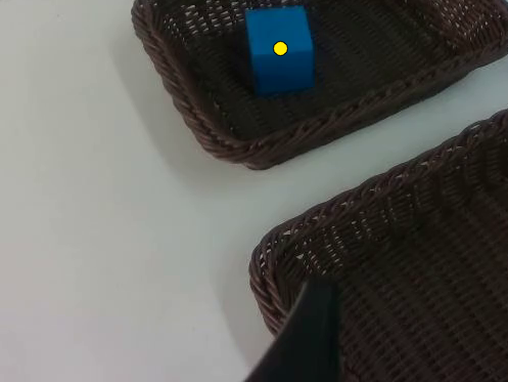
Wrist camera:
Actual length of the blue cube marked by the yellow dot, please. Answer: 7.1 centimetres
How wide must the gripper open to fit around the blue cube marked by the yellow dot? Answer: 5.0 centimetres
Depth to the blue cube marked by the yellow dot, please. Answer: 49.5 centimetres
